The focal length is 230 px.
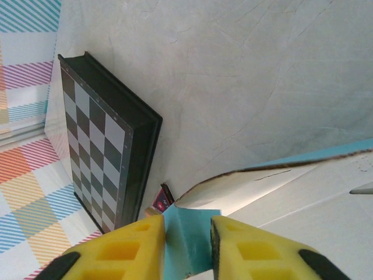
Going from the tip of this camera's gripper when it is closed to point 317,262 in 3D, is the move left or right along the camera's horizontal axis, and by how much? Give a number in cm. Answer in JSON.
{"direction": "right", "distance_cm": 3.3}

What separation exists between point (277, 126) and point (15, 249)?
2.465ft

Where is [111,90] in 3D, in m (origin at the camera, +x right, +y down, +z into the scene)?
(-0.093, -0.065, 0.295)

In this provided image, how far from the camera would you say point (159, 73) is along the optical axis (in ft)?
0.828

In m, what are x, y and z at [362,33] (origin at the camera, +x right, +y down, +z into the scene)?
(0.100, -0.060, 0.127)

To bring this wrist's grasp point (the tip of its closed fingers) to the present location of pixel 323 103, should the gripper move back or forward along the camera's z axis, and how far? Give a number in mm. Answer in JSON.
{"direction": "forward", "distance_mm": 60}

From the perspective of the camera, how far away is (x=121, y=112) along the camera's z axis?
269 millimetres

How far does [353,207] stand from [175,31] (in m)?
0.206

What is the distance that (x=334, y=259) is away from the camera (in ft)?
0.616

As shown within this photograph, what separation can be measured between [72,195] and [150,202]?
1.568ft

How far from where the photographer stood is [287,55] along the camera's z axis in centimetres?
15.7

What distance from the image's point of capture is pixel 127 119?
0.262 meters

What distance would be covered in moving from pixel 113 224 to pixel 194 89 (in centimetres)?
32.2

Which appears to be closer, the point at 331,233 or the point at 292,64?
the point at 292,64

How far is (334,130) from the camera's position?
154 millimetres

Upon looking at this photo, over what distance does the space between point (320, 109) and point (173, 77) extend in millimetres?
142

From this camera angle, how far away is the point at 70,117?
0.377 metres

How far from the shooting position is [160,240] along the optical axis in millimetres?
83

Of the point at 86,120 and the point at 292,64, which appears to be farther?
the point at 86,120

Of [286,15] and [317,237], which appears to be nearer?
[286,15]

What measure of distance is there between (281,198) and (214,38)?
0.486 ft

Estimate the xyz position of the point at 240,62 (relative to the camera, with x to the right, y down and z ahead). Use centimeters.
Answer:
(4.5, -6.3, 18.4)

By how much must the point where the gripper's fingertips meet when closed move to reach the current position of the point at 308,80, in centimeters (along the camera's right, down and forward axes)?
(8.3, -7.6, 6.1)

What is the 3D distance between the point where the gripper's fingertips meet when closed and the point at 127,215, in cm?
33.2

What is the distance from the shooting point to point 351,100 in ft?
0.464

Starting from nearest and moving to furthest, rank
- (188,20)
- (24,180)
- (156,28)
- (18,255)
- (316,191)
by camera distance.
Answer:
1. (316,191)
2. (188,20)
3. (156,28)
4. (18,255)
5. (24,180)

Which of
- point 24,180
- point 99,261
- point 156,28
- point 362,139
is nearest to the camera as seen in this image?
point 99,261
